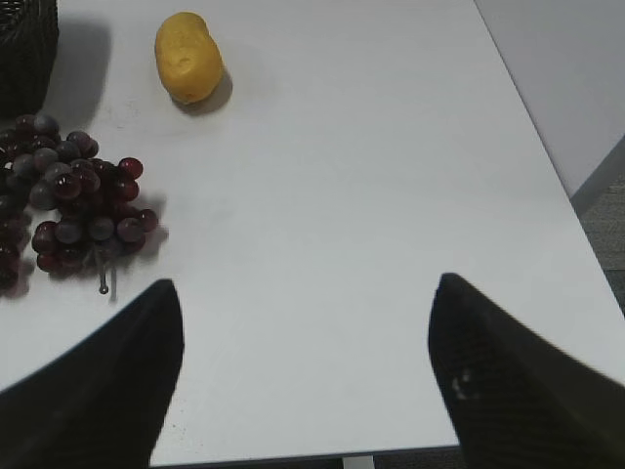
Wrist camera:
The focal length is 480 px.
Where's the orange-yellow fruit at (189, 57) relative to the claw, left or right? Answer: Left
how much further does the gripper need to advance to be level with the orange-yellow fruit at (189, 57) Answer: 345 millimetres
